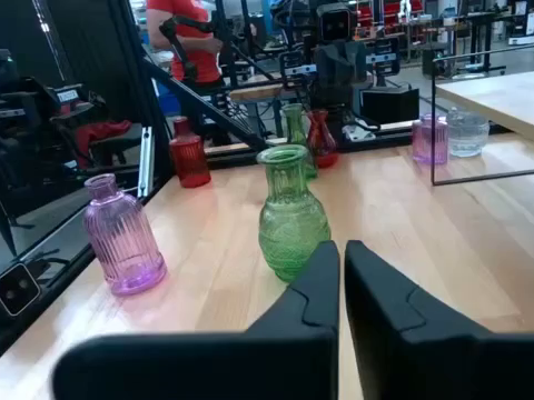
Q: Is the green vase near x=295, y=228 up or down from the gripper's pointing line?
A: down
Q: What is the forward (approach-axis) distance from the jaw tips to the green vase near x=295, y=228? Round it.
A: 8in
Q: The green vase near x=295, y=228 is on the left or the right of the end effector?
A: left
